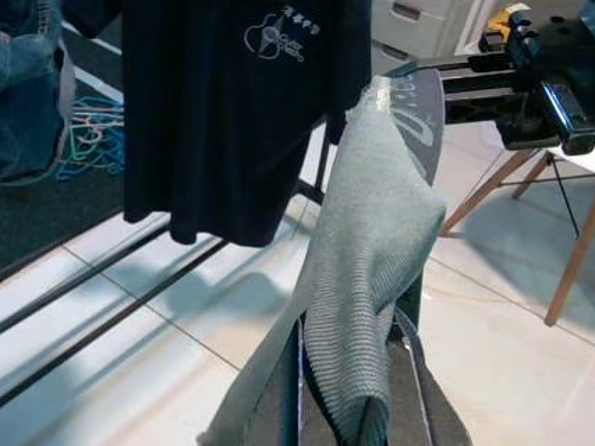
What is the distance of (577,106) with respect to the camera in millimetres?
231

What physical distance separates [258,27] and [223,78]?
0.274 feet

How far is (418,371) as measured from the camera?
0.258 feet

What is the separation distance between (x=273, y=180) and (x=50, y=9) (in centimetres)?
45.0

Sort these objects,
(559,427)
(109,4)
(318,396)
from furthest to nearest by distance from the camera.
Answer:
1. (559,427)
2. (109,4)
3. (318,396)

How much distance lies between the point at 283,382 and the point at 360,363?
11mm

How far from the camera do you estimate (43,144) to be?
566 millimetres

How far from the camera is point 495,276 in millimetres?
1317

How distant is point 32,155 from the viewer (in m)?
0.551

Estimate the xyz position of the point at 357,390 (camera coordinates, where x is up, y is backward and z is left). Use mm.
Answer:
(-21, -71, -8)

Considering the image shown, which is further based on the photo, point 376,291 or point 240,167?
point 240,167

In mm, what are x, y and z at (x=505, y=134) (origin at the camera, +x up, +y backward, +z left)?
(41, -261, -97)

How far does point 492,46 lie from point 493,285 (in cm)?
112.5

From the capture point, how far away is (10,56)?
45.7 cm

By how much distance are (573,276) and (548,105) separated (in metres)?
1.027

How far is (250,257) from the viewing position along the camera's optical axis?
4.019 feet

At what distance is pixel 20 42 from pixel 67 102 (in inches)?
5.70

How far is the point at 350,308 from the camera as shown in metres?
0.080

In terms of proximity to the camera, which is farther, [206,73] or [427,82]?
[206,73]

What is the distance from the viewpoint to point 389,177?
11.7cm

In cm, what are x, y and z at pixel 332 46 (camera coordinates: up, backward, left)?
(25.2, -80.5, -4.9)

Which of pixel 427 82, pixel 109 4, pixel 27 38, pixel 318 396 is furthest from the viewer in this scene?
pixel 109 4

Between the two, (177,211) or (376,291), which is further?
(177,211)
